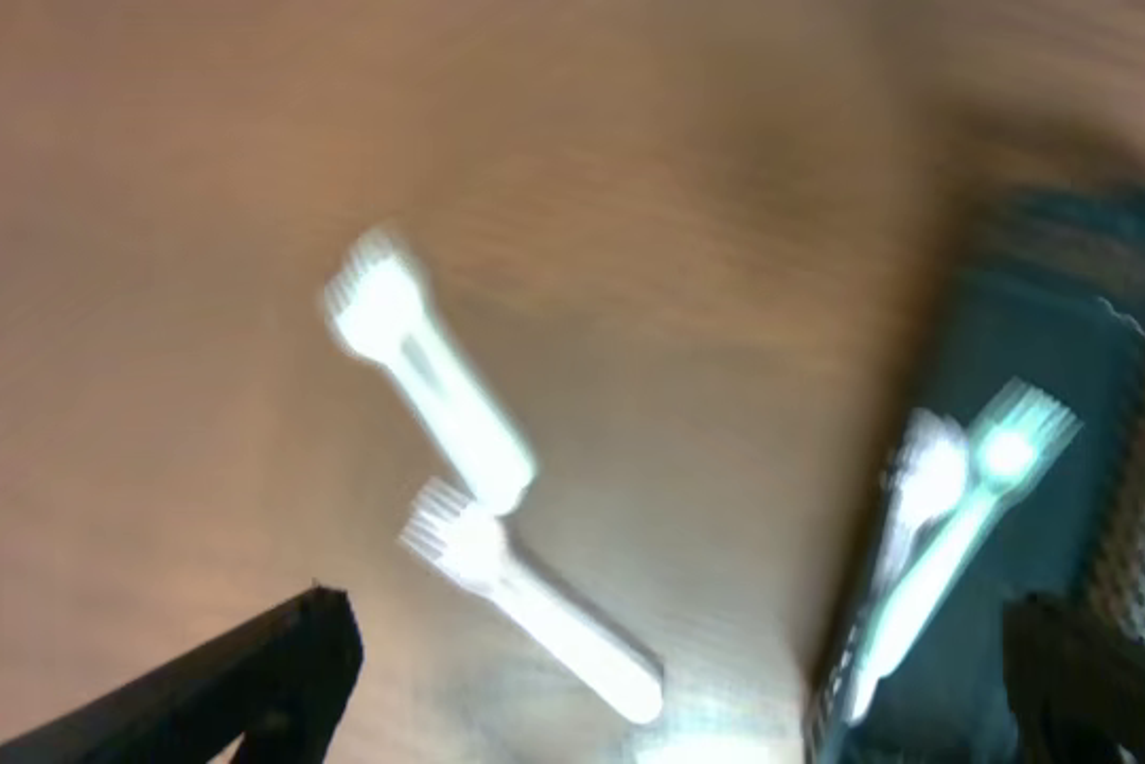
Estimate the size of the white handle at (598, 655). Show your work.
Physical span: about 10.5 cm
Opposite edges: (506, 577), (661, 709)
Span in the image = sqrt((661 - 506)^2 + (709 - 577)^2) = 204 px
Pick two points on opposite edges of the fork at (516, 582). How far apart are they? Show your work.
Physical span: about 16.3 cm
Opposite edges: (414, 503), (660, 694)
Span in the image = sqrt((660 - 414)^2 + (694 - 503)^2) = 311 px
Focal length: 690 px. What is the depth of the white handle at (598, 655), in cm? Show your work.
Depth = focal length * physical span / span in the image = 690 * 10.5 / 204 = 35.5 cm
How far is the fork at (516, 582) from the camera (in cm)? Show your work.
Depth = focal length * physical span / span in the image = 690 * 16.3 / 311 = 36.2 cm
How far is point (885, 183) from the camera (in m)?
0.354
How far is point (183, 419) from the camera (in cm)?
37.3
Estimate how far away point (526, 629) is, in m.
0.359
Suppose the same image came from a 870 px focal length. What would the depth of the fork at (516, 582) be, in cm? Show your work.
Depth = focal length * physical span / span in the image = 870 * 16.3 / 311 = 45.6 cm
